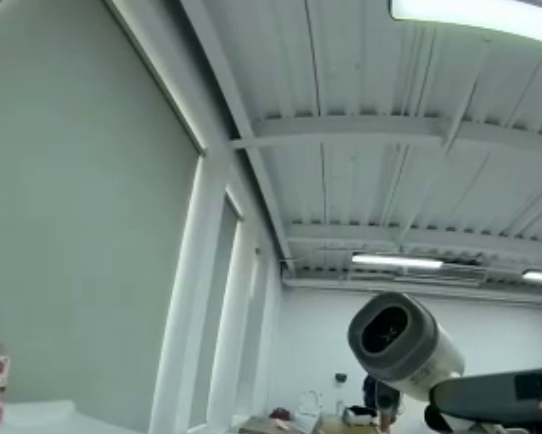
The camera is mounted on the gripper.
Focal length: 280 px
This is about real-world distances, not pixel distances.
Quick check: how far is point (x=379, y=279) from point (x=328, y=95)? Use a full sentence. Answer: The distance of point (x=379, y=279) from point (x=328, y=95) is about 2.77 metres.
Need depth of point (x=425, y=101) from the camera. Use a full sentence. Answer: From the lens, point (x=425, y=101) is about 1.94 metres away.
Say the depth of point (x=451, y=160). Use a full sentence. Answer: The range from the camera to point (x=451, y=160) is 2.35 metres.
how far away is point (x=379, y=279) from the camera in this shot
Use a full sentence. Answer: The scene depth at point (x=379, y=279) is 3.95 metres.
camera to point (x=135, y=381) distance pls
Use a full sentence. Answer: From where the picture was taken, point (x=135, y=381) is about 1.18 metres away.
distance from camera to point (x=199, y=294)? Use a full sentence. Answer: The distance between the lens and point (x=199, y=294) is 1.68 metres.
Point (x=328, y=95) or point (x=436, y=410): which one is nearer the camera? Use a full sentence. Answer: Comparing point (x=328, y=95) and point (x=436, y=410), the smaller distance from the camera belongs to point (x=436, y=410).
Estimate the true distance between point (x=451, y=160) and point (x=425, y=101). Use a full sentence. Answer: Measured point to point, point (x=451, y=160) and point (x=425, y=101) are 0.68 metres apart.
